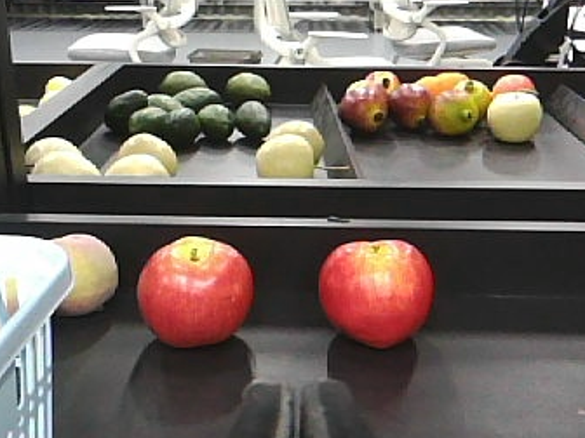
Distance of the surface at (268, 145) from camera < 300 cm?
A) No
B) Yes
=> B) Yes
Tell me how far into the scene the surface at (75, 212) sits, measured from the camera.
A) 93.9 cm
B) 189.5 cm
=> A) 93.9 cm
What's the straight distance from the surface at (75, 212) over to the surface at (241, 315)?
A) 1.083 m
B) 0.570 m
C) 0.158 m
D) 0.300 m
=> D) 0.300 m
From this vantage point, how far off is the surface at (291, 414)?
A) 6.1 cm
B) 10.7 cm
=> B) 10.7 cm
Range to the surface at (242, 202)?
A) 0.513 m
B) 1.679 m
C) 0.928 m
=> C) 0.928 m
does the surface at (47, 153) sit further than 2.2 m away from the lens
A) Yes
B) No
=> B) No
